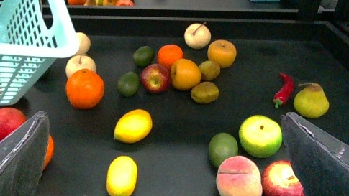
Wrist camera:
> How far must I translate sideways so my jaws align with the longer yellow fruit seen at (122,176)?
left by 3.9 centimeters
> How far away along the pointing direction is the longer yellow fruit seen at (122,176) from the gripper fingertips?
25.7 centimeters
